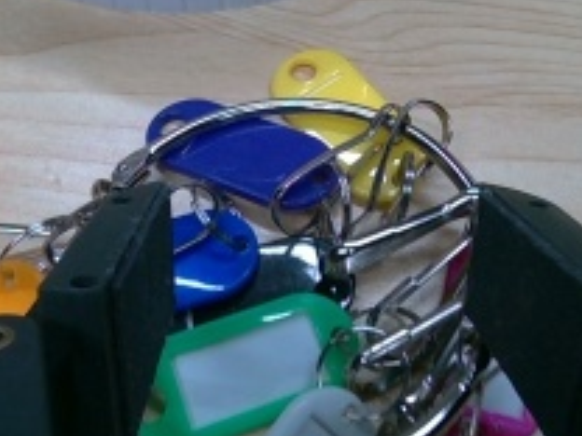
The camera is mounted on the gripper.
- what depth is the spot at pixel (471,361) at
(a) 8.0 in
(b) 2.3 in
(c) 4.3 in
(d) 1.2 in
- (c) 4.3 in
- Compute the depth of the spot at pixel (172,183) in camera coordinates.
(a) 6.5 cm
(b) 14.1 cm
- (b) 14.1 cm
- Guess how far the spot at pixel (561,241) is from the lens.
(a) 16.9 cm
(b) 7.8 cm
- (b) 7.8 cm
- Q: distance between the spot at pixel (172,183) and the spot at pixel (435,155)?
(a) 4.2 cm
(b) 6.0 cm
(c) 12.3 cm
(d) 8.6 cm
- (b) 6.0 cm
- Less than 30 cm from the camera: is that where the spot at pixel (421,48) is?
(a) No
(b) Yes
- (b) Yes
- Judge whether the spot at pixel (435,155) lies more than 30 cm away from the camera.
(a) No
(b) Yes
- (a) No
